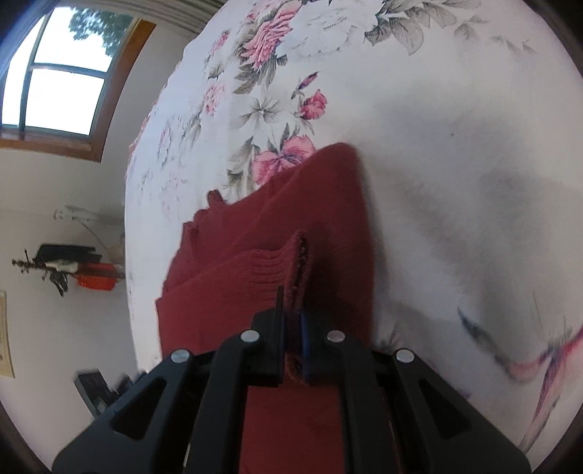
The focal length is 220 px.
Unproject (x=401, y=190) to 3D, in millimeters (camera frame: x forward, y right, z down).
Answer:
(102, 56, -26)

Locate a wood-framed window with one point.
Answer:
(61,80)

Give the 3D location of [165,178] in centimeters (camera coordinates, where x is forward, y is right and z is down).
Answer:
(52.2, -34.6, -17.4)

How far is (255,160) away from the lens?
208 millimetres

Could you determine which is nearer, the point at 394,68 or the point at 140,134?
the point at 394,68

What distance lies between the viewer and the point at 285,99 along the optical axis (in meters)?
0.18

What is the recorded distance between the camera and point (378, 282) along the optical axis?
109 millimetres

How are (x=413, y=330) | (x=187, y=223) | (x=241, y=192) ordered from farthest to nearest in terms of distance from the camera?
1. (x=187, y=223)
2. (x=241, y=192)
3. (x=413, y=330)

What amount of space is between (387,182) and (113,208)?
292.3cm

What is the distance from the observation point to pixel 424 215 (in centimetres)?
9.4

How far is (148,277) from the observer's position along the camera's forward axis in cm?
54.6

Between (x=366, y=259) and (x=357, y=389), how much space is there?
0.229 feet

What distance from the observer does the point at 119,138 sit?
4.533 ft

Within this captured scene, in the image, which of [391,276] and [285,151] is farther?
[285,151]

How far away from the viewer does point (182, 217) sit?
0.38 m

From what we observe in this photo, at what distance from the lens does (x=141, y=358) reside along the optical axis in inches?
24.46

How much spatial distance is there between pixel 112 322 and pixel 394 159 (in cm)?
276.4

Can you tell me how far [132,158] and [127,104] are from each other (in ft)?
2.40
